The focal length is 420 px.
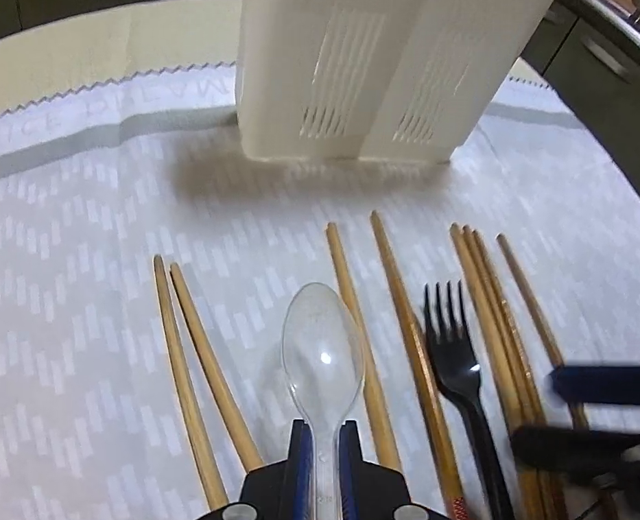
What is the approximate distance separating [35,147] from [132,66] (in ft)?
0.327

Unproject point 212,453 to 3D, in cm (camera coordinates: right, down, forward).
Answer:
(-4.1, 7.2, 14.3)

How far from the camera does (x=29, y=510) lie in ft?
0.369

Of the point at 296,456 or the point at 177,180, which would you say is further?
the point at 177,180

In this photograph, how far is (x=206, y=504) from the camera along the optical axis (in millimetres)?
132

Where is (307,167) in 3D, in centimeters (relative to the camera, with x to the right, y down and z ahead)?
(-0.7, -5.2, 23.4)

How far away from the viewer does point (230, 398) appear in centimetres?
15.5

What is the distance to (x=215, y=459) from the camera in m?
0.142

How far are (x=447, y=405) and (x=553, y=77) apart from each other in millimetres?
840

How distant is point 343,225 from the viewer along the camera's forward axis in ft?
0.709

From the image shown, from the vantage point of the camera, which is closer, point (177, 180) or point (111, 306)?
point (111, 306)

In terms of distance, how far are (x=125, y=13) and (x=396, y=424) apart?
410mm

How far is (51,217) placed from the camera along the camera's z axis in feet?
0.615

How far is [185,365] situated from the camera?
15.9cm

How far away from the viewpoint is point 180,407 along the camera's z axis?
15.1cm

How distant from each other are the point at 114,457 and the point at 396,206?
186mm

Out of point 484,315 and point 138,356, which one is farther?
point 484,315

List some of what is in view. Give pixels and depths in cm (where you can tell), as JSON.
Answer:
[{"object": "clear plastic spoon", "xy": [324, 355]}, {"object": "white patterned cloth", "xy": [18, 362], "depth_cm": 14.4}, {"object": "white slotted utensil holder", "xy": [381, 33], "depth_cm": 16.9}, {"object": "fork", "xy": [464, 376], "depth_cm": 17.9}]
